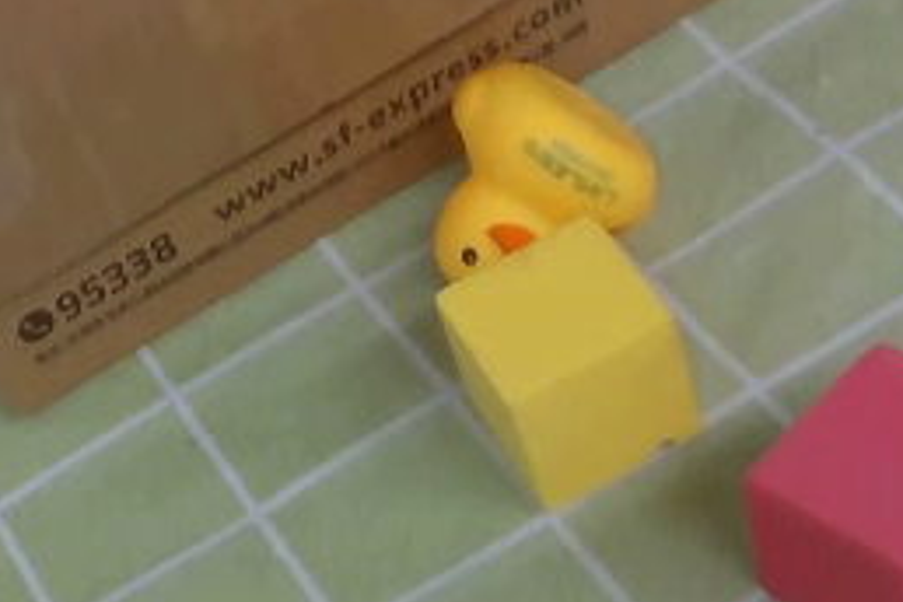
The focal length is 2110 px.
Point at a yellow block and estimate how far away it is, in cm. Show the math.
Pixel: (565, 341)
Endpoints: (516, 256), (633, 467)
Span in pixels = √((633 - 516)² + (467 - 256)²) = 241 px
Real span ≈ 5.0 cm
Distance = focal length × real span / span in pixels = 2110 × 5.0 / 241 = 43.8 cm
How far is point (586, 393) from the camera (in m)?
0.419
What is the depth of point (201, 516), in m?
0.469
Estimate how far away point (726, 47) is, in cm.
49.9
